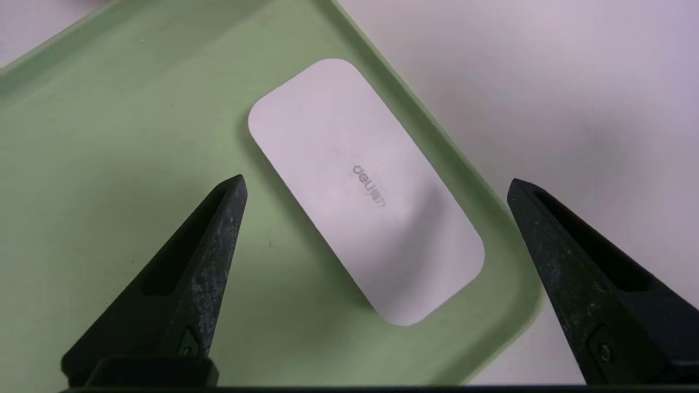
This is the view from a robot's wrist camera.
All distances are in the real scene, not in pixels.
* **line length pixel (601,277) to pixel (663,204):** 0.181 meters
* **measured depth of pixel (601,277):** 0.077 meters
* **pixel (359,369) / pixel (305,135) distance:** 0.123 meters
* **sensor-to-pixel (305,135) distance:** 0.166 meters
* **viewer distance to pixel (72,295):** 0.180 meters
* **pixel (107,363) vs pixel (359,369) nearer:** Pixel (107,363)
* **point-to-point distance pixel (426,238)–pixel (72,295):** 0.182 meters
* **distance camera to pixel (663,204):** 0.204 meters
